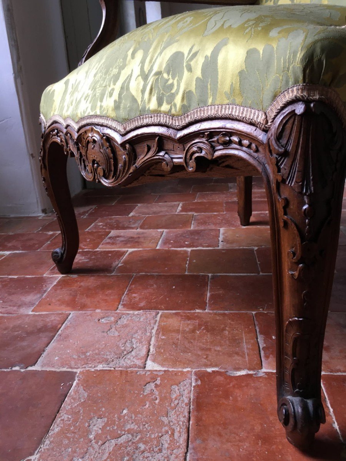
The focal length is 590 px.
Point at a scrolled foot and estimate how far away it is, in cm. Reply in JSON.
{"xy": [300, 419], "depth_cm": 61.0}
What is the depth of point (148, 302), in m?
0.909
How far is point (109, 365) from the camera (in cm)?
75.4
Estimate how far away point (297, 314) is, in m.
0.602
